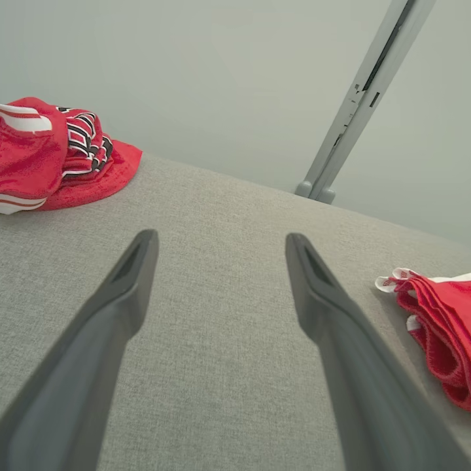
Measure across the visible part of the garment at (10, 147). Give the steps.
True span ≈ 8.4 cm
Edge pixels: (4, 104), (19, 210)
Apparent span = √((19 - 4)² + (210 - 104)²) = 107 px
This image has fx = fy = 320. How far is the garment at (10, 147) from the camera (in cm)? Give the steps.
Depth = focal length · true span / apparent span = 320 · 8.4 / 107 = 25.1 cm
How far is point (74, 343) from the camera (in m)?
0.065
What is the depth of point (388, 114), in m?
0.753
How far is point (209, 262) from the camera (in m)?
0.306
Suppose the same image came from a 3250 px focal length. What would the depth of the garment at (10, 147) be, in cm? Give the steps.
Depth = focal length · true span / apparent span = 3250 · 8.4 / 107 = 255.1 cm
